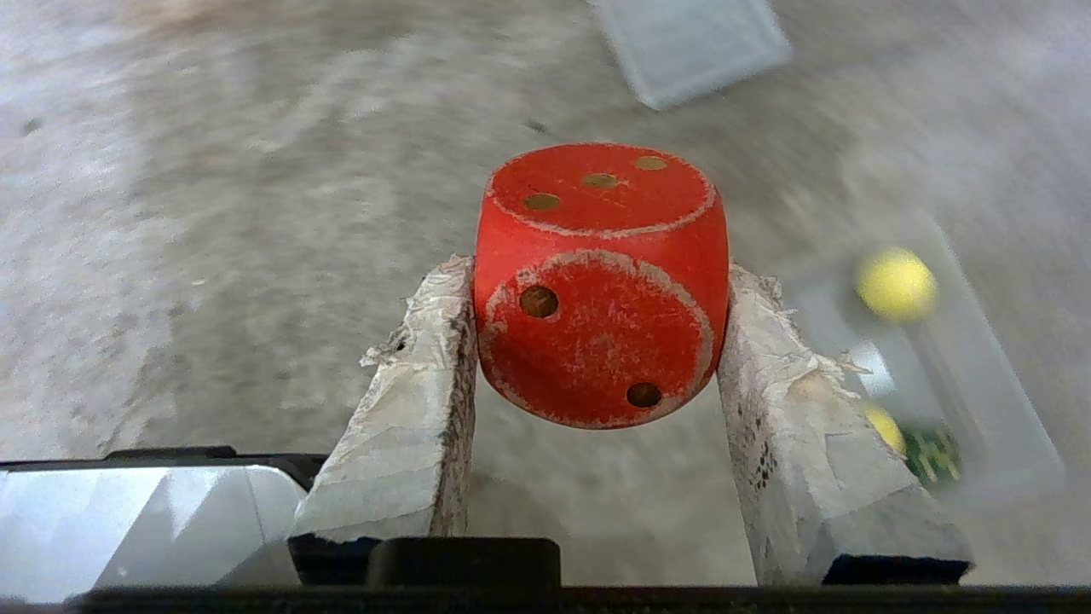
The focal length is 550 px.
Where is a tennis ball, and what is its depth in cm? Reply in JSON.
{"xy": [896, 282], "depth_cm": 54.8}
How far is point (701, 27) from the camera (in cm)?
66.4
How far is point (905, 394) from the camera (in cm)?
58.4
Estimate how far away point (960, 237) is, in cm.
60.5
